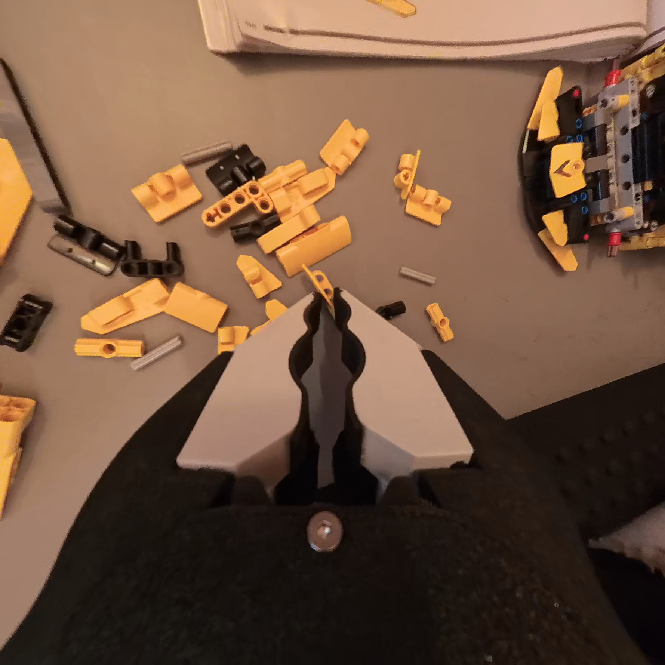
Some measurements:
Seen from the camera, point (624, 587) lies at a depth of 198 millimeters.
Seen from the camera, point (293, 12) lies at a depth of 132 millimeters.
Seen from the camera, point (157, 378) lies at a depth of 145 millimeters.
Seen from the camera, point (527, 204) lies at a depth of 191 millimeters.
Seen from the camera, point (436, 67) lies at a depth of 162 millimeters.
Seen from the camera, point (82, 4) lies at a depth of 115 millimeters.
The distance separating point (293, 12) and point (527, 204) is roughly 167 millimeters.
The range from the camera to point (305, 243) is 148 millimeters.
